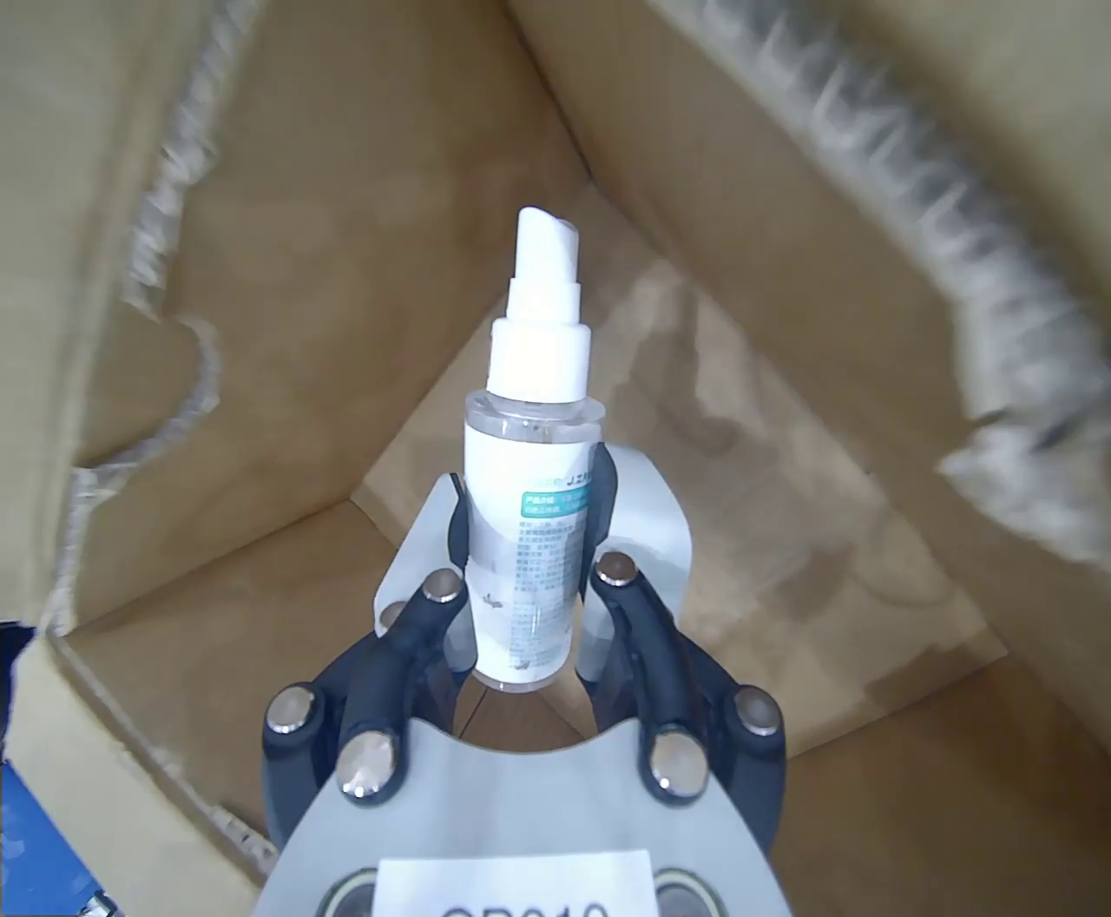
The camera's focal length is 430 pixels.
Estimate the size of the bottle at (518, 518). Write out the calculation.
True size ≈ 12.9 cm
Edge pixels: (494, 687), (562, 221)
Apparent size = sqrt((562 - 494)^2 + (687 - 221)^2) = 471 px
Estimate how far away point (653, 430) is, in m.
0.197
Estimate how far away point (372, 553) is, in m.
0.241
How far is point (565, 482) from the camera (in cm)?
10.7
